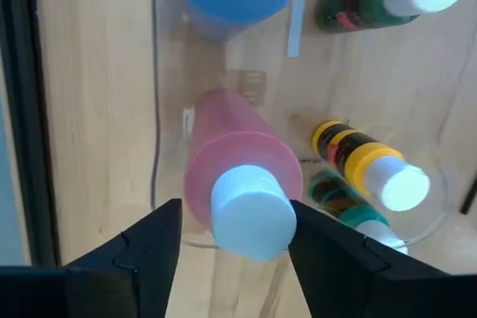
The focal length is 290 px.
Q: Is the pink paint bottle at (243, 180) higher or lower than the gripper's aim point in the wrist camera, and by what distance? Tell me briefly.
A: Just 1.8 centimetres up.
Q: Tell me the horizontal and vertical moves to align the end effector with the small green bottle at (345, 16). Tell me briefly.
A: Adjust 7.6 centimetres right and 8.0 centimetres up.
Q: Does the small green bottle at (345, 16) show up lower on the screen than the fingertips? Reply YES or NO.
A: NO.
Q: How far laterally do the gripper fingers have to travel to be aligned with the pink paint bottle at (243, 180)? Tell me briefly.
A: Probably 0.2 centimetres right.
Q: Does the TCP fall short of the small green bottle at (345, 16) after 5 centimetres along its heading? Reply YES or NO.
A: YES
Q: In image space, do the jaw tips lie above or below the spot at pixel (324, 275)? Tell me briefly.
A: In the 2D image, the jaw tips are above the spot at pixel (324, 275).
